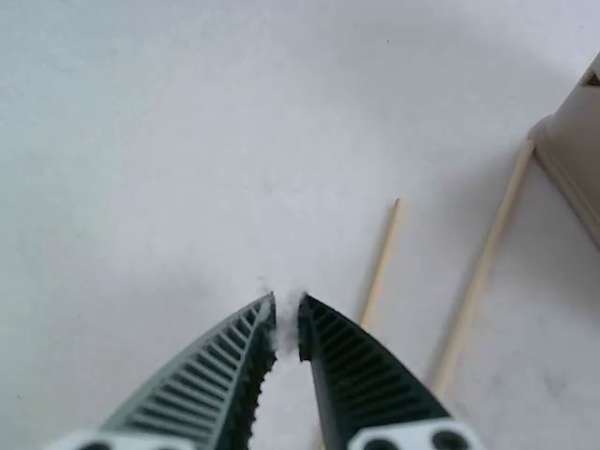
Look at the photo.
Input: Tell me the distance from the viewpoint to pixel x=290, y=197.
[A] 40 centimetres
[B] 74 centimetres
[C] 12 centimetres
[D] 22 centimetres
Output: D
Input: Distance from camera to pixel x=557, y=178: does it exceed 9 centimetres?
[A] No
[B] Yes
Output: B
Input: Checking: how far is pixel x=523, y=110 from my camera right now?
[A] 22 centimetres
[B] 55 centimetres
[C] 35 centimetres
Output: A
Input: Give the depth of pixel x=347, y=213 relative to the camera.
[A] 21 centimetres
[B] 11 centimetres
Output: A
